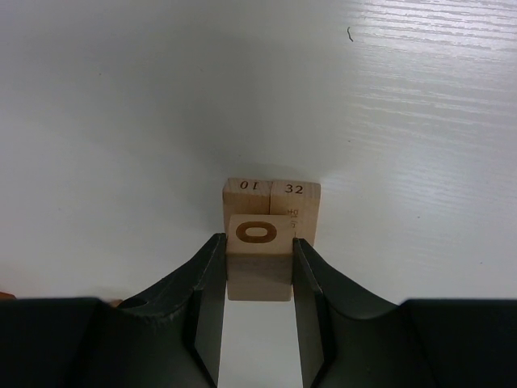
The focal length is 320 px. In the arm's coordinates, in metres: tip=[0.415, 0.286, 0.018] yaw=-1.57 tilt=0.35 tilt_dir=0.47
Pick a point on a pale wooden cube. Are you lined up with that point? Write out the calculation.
Pale wooden cube: at (259, 246)
Where the gripper would land: (258, 244)
Offset right in the image ~ 0.002 m
Offset up in the image ~ 0.007 m
Image right, in the arm's axes = (cos(yaw), sin(yaw)) = (cos(-1.57), sin(-1.57)) = (0.001, -1.000)
Image up, in the arm's axes = (-sin(yaw), cos(yaw)) = (1.000, 0.001)
Move = offset right * image right + offset up * image up = 0.002 * (0.001, -1.000) + 0.007 * (1.000, 0.001) = (0.007, -0.002) m
New position = tip + move = (0.415, 0.286) + (0.007, -0.002) = (0.422, 0.284) m
Length of the move = sqrt(0.007**2 + (-0.002)**2) = 0.007 m
Lined up (within 0.02 m)? 0.007 < 0.02, so yes
